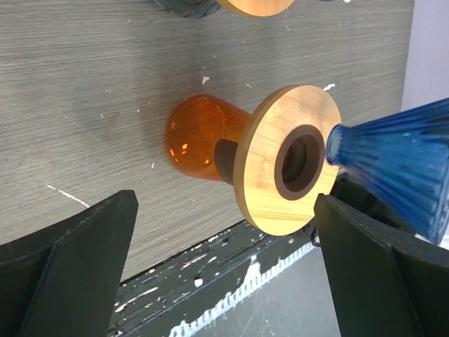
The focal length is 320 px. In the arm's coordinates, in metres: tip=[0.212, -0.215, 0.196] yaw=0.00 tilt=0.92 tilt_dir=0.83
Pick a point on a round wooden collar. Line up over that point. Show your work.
Round wooden collar: at (297, 114)
Going straight down, the gripper lands at: (88, 144)
Gap right in the image: about 0.104 m
Gap up in the image: about 0.030 m
Image right, in the arm's axes = (cos(yaw), sin(yaw)) = (cos(0.00), sin(0.00)) = (1.000, 0.000)
Image up, in the arm's axes = (-sin(yaw), cos(yaw)) = (0.000, 1.000)
Move = gap right * image right + gap up * image up = 0.104 * (1.000, 0.000) + 0.030 * (0.000, 1.000) = (0.104, 0.030) m
Goal = tip + move = (0.212, -0.215) + (0.104, 0.030) = (0.316, -0.185) m
Distance to move = sqrt(0.104^2 + 0.030^2) = 0.108 m
Lined up before the move (within 0.02 m)? 0.108 >= 0.02, so no
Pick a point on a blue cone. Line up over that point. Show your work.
Blue cone: at (397, 150)
Going straight down, the gripper lands at: (88, 144)
Gap right in the image: about 0.094 m
Gap up in the image: about 0.016 m
Image right, in the arm's axes = (cos(yaw), sin(yaw)) = (cos(0.00), sin(0.00)) = (1.000, 0.000)
Image up, in the arm's axes = (-sin(yaw), cos(yaw)) = (0.000, 1.000)
Move = gap right * image right + gap up * image up = 0.094 * (1.000, 0.000) + 0.016 * (0.000, 1.000) = (0.094, 0.016) m
Goal = tip + move = (0.212, -0.215) + (0.094, 0.016) = (0.306, -0.199) m
Distance to move = sqrt(0.094^2 + 0.016^2) = 0.095 m
Lined up before the move (within 0.02 m)? 0.095 >= 0.02, so no
